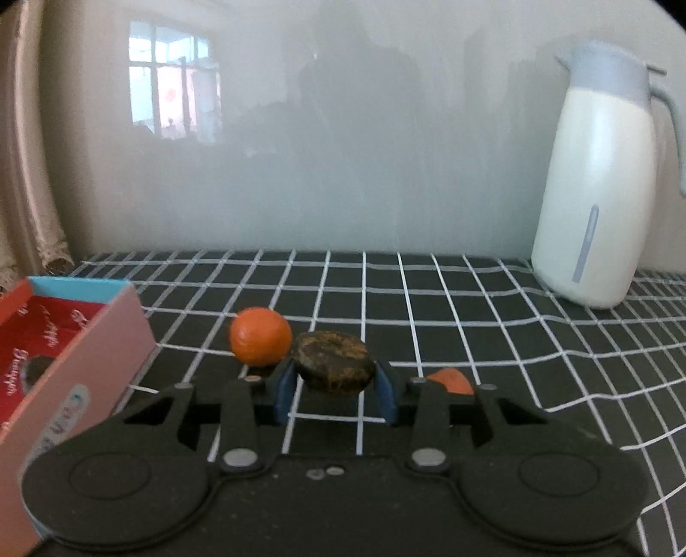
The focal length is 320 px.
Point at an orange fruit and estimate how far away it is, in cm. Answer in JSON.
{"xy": [260, 336], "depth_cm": 19.1}
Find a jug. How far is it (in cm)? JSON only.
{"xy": [596, 188], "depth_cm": 20.4}
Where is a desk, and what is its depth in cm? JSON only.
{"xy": [428, 300], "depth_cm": 27.4}
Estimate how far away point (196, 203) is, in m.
0.38
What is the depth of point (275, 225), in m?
0.38
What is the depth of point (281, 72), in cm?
29.0
